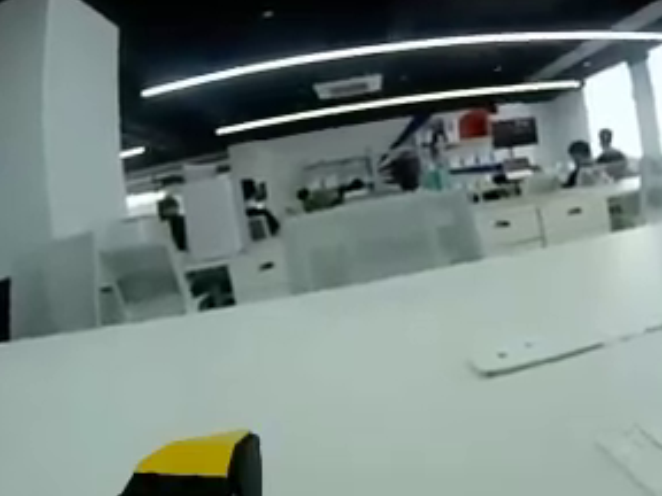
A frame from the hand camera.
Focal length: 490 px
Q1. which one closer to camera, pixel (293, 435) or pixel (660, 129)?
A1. pixel (293, 435)

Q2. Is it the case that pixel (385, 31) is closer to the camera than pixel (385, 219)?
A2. No

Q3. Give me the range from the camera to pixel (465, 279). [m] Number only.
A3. 0.892

